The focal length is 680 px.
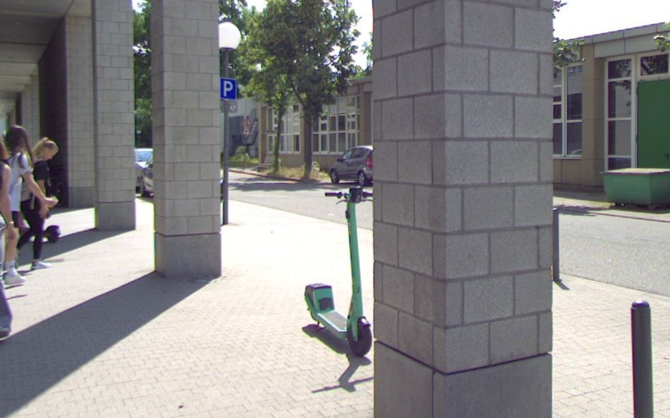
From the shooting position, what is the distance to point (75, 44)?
57.2 feet

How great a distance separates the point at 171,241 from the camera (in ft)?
25.8

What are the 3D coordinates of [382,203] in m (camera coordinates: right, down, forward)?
(0.25, -0.03, 3.45)

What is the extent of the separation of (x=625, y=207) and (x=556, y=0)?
14.6 m

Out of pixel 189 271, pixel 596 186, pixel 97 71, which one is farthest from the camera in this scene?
pixel 596 186

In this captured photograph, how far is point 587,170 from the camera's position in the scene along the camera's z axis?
21.6 meters

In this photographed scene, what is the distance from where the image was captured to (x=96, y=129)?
12.6 meters

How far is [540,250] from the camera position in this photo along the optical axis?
34.6 ft

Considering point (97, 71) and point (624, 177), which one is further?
point (624, 177)

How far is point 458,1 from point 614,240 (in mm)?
9342

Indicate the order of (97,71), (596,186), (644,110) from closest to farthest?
(97,71), (644,110), (596,186)

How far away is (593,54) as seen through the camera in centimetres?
2103

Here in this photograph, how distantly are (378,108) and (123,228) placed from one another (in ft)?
33.9

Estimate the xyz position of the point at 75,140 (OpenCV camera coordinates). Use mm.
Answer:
(-6543, -1693, 17595)

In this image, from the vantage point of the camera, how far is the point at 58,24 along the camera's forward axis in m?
18.6

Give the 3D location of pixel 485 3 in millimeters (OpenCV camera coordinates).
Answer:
(677, -888, 2970)

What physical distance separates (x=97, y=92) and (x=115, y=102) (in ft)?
1.19

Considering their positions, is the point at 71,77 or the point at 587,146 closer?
the point at 71,77

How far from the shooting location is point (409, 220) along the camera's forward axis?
323 cm

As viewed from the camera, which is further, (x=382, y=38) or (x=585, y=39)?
(x=585, y=39)

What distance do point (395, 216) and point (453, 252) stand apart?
694cm

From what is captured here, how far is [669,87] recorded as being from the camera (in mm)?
19166

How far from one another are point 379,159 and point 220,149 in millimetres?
4859
